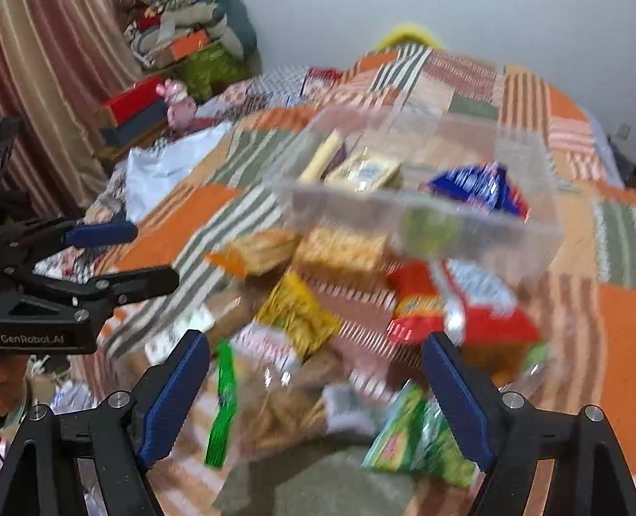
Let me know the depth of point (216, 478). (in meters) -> about 0.165 m
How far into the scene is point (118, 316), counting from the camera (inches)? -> about 11.1 in
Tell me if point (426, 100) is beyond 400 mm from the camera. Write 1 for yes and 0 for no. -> 1
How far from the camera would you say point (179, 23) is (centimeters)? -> about 126.2 cm
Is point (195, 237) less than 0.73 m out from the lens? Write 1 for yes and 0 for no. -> 1
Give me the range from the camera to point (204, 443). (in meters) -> about 0.182 m
